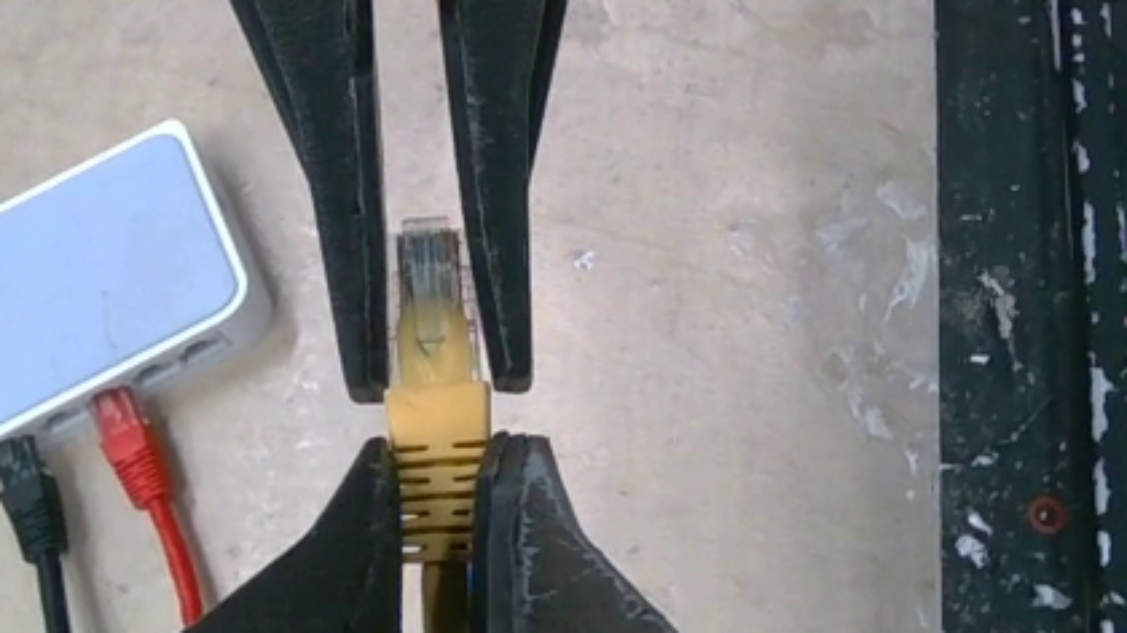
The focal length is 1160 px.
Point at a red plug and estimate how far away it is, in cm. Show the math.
Position in the image: (127, 433)
Edge pixels: (107, 393), (201, 589)
Span in pixels = √((201 − 107)² + (589 − 393)²) = 217 px
Real span ≈ 6.0 cm
Depth = focal length × real span ÷ span in pixels = 1160 × 6.0 ÷ 217 = 32.1 cm
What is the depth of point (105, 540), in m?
0.320
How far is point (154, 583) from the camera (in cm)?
31.3
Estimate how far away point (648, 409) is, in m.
0.312
